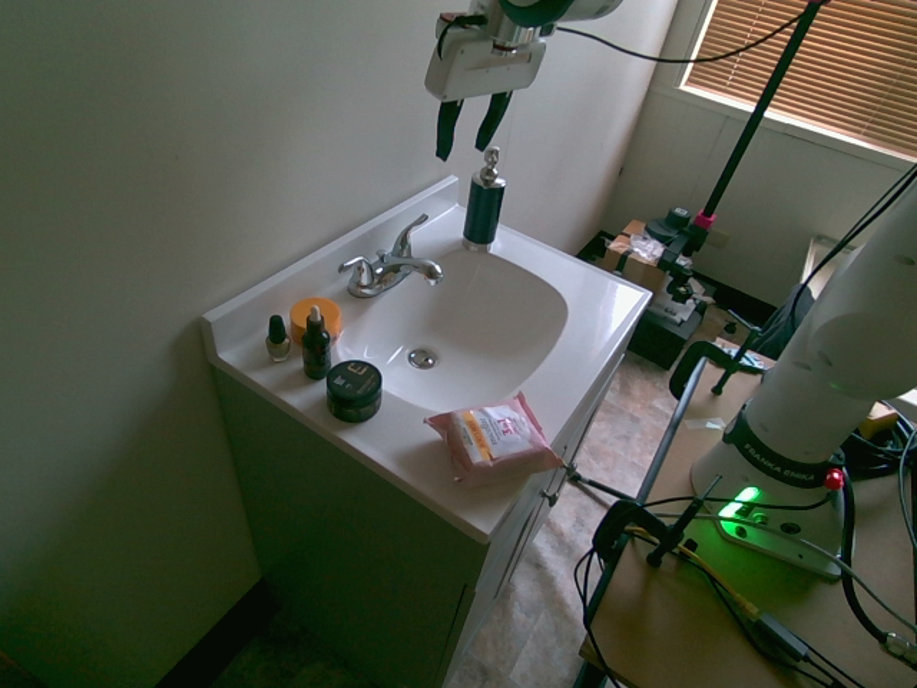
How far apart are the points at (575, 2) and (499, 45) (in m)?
0.166
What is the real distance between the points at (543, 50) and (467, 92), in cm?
14.4
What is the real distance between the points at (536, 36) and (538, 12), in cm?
18.3
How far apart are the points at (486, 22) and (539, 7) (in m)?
0.145
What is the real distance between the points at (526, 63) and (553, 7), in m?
0.237
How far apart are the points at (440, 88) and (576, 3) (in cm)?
19.5
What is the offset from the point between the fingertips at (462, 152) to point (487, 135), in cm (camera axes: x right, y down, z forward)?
3.9, -2.8, 0.6
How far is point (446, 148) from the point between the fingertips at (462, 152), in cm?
5.4
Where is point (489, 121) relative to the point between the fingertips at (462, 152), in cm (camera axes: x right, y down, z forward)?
4.1, -4.5, -0.6
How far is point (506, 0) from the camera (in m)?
0.580
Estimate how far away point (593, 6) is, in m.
0.613
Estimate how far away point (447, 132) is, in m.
0.785
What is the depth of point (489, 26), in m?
0.693
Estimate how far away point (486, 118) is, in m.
0.847
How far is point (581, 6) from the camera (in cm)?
59.1
